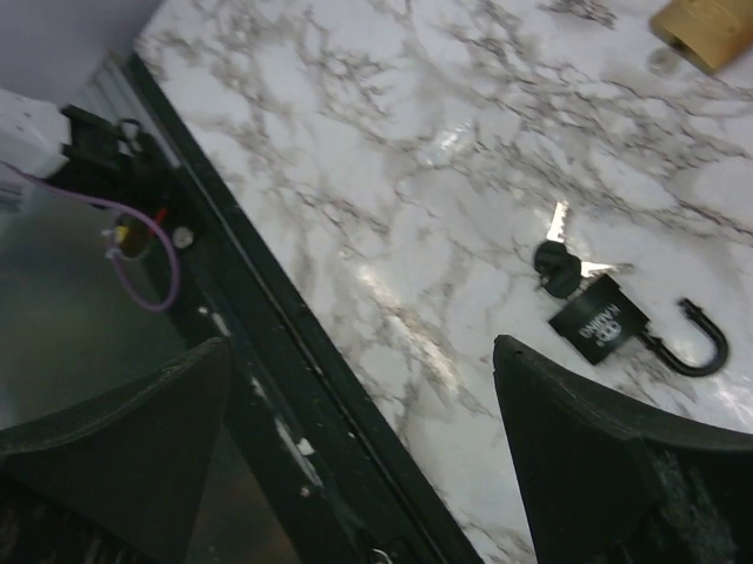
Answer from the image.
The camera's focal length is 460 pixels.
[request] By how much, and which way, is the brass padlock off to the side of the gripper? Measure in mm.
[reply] 255 millimetres right
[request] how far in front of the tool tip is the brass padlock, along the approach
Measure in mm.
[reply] 282 millimetres
